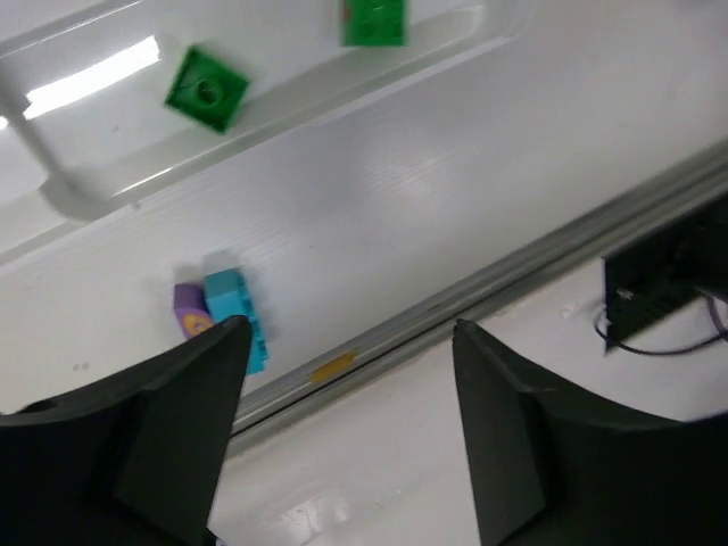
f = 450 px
Operator: Relative to the camera, is the point at (697, 83) nearer than the point at (494, 515)? (yes/no)
Robot: no
Operator: Where along the depth axis is the point at (6, 330), counting from the camera?
Robot: about 26.1cm
Operator: how far the point at (6, 330) from the point at (196, 429)
Robot: about 23.2cm
Operator: What's the camera's distance to the point at (196, 429)?
Robot: about 10.4cm
Operator: From the camera's viewpoint, is the point at (643, 430) closer in than the point at (174, 73)? (yes/no)
Robot: yes
Operator: What's the distance from my viewpoint to the point at (91, 211)?
Robot: about 22.9cm
